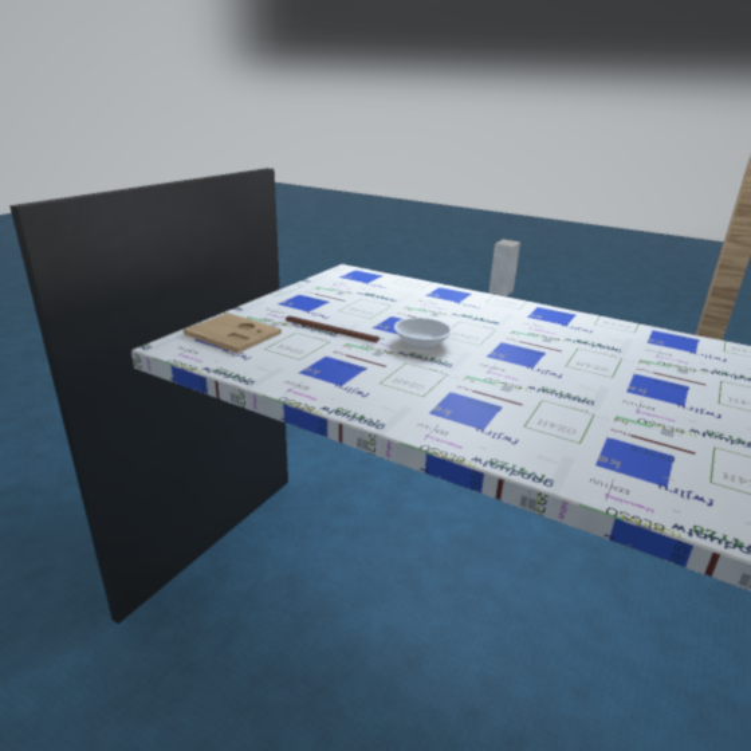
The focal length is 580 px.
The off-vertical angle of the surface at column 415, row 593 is 90°.
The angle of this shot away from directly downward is 63°.
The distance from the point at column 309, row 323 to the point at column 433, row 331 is 20 centimetres.
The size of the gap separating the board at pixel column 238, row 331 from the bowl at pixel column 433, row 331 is 17 centimetres.
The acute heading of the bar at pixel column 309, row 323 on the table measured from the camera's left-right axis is 28°.
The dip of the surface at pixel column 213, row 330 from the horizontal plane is 0°.
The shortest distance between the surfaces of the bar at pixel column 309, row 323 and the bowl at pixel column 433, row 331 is 3 centimetres.
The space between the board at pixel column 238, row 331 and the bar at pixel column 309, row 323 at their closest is 4 centimetres.
